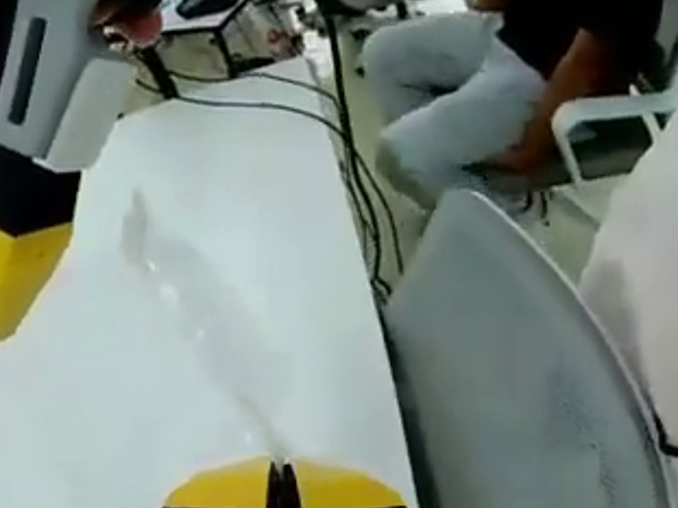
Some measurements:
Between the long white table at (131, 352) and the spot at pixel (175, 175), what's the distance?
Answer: about 26.7 centimetres
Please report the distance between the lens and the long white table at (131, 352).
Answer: about 45.8 centimetres
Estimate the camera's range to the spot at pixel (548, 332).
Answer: about 26.0 centimetres
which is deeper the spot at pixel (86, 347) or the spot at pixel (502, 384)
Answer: the spot at pixel (86, 347)
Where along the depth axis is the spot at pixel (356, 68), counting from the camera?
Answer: about 191.6 centimetres
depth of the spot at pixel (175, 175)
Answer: about 61.0 centimetres
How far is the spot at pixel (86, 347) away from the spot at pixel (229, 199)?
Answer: about 25.5 centimetres
